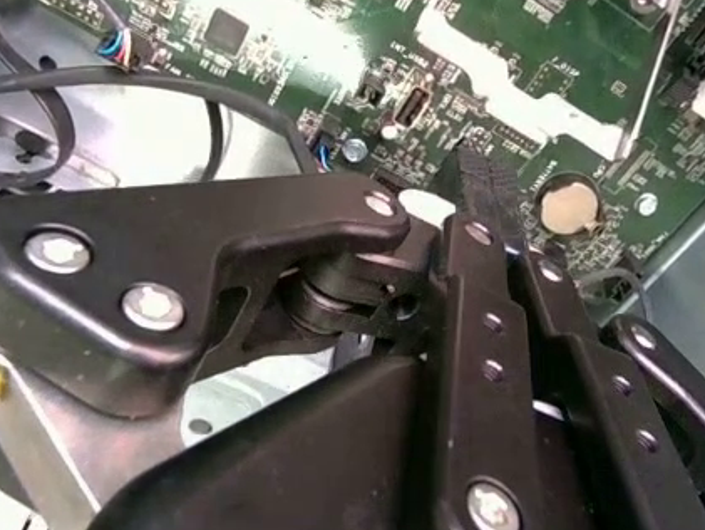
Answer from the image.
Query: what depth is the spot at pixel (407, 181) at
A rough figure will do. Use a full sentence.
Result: The spot at pixel (407, 181) has a depth from the camera of 0.22 m.
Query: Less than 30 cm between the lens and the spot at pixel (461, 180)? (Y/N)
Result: Y
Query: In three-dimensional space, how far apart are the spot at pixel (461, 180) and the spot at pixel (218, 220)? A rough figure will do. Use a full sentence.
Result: The segment joining the spot at pixel (461, 180) and the spot at pixel (218, 220) has a length of 0.07 m.
